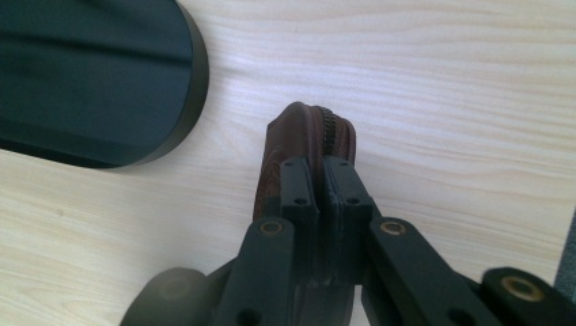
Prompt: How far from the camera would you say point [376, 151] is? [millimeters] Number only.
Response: 223

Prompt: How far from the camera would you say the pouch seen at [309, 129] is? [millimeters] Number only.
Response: 129

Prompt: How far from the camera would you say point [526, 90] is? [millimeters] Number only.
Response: 209

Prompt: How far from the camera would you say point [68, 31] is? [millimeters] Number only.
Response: 242

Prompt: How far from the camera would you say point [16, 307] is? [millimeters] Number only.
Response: 265

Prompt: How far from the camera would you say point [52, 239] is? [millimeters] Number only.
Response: 257

